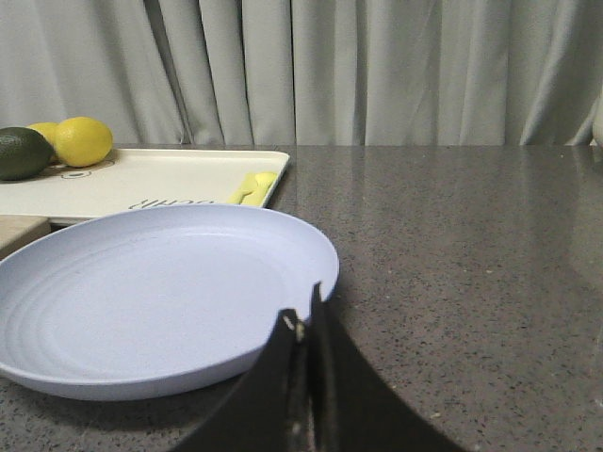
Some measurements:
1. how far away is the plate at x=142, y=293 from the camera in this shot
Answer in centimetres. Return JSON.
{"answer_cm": 32.5}
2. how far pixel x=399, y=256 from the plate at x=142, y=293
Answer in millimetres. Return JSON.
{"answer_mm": 197}
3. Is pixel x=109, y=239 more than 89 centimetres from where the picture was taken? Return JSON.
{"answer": false}
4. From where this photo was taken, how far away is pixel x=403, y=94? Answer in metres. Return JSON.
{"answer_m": 0.703}
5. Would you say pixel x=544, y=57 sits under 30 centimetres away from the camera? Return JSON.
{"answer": false}
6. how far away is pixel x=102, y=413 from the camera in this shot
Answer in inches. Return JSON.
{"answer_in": 9.0}
